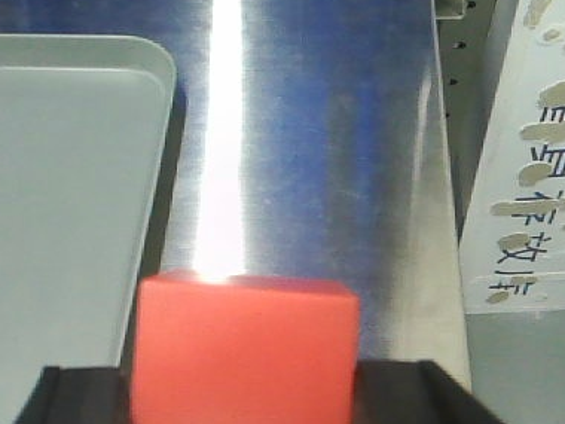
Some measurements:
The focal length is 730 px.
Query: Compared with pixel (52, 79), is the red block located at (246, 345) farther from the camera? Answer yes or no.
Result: no
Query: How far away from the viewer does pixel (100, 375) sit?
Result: 101 millimeters
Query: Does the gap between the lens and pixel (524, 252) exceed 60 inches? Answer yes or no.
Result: no
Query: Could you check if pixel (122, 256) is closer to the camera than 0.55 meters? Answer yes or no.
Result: yes
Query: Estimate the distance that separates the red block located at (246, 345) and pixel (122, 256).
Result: 236 millimeters
